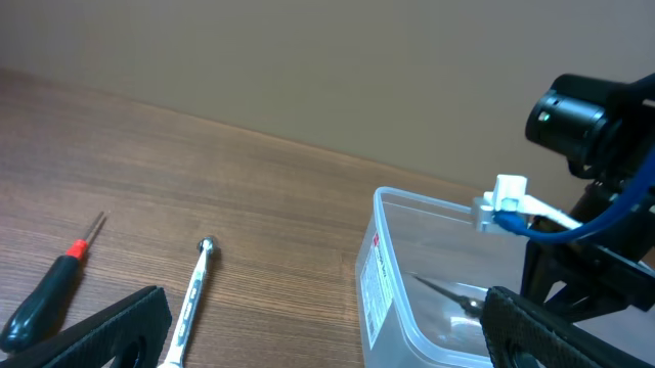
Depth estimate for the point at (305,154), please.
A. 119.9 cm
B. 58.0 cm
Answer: B.
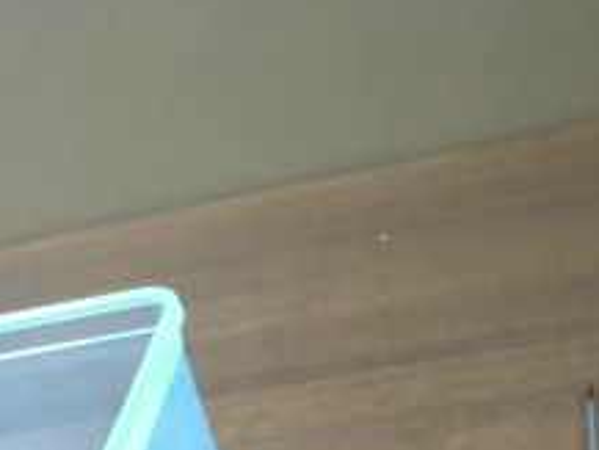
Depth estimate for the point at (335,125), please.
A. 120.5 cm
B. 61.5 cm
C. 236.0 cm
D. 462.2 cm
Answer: B.
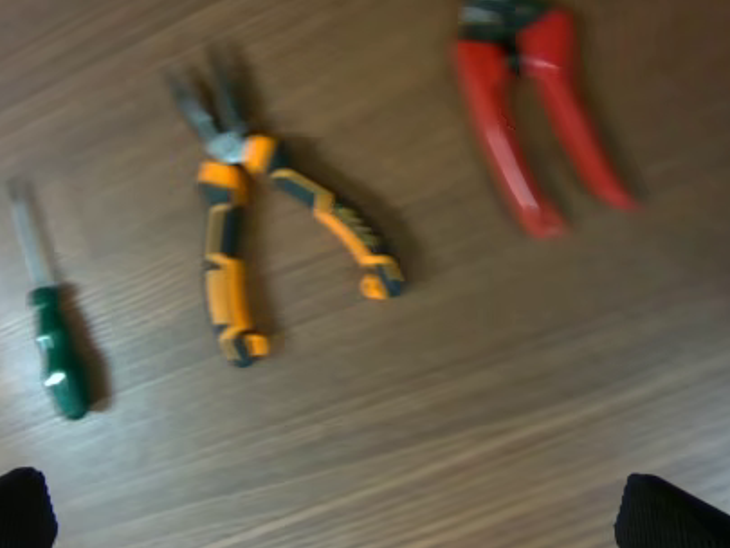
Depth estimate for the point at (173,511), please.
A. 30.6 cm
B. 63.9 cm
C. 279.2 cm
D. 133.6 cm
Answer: A.
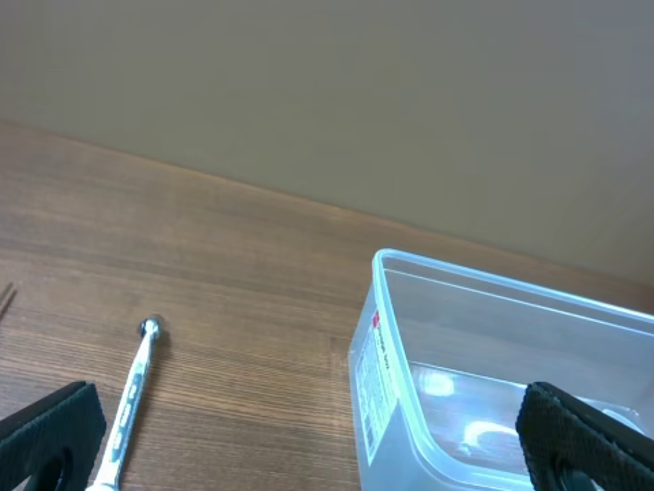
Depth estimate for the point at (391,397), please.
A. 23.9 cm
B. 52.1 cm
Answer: A.
